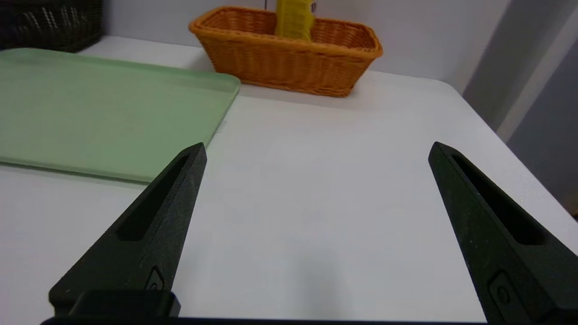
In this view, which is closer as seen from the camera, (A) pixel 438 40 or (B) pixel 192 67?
(B) pixel 192 67

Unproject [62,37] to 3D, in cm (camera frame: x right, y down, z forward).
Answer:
(-38.4, -21.3, 48.6)

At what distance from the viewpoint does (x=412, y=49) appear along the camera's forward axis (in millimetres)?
590

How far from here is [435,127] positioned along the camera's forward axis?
441mm

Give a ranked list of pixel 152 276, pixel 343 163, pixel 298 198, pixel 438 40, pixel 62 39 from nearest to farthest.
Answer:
pixel 152 276 < pixel 298 198 < pixel 343 163 < pixel 62 39 < pixel 438 40

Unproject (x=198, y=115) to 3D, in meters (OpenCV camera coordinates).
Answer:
(-0.123, -0.065, 0.387)

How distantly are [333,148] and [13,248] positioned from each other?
0.308m

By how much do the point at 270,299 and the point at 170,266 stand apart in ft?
0.452

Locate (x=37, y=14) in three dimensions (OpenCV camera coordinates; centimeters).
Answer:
(-38.3, -22.7, 43.9)

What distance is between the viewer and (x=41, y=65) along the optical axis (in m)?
0.458

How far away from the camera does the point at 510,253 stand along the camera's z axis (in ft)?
0.232

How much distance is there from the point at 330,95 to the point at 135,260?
452 mm

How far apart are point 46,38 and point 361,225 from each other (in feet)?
1.873

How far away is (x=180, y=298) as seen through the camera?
19.7 centimetres

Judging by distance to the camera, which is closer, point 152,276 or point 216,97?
point 152,276

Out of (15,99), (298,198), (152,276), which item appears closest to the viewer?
(152,276)

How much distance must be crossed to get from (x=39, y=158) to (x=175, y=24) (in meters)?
0.419

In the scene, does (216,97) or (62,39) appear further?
(62,39)

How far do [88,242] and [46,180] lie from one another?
0.095 m

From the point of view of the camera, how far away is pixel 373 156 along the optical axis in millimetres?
359

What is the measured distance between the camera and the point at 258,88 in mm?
482

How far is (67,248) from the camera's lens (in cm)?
21.8

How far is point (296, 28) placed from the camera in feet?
1.473
